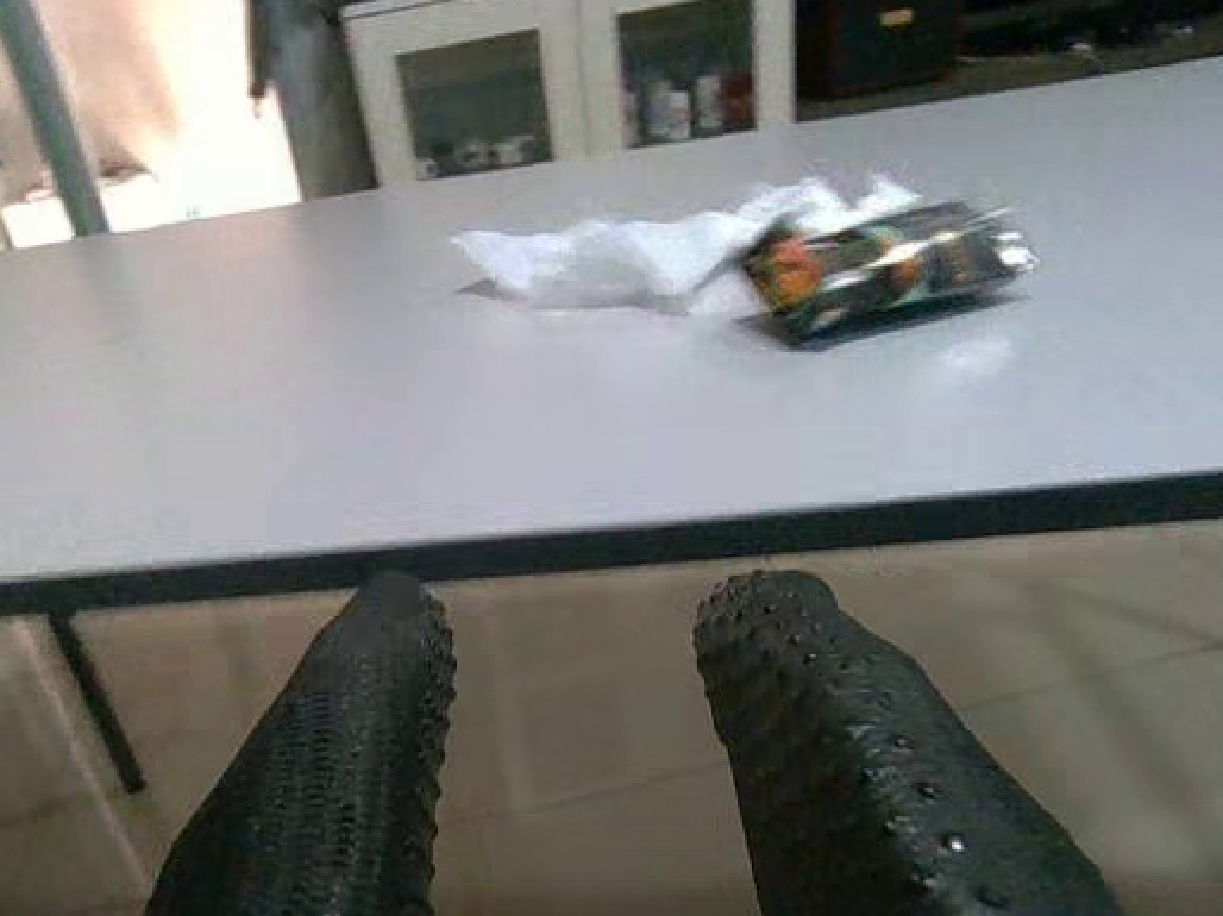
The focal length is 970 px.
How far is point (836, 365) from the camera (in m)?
0.34
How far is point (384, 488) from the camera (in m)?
0.32
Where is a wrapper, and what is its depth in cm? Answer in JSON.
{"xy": [888, 267], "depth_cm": 35.3}
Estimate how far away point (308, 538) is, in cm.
30.1
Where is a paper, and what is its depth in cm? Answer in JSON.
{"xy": [626, 258], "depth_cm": 42.3}
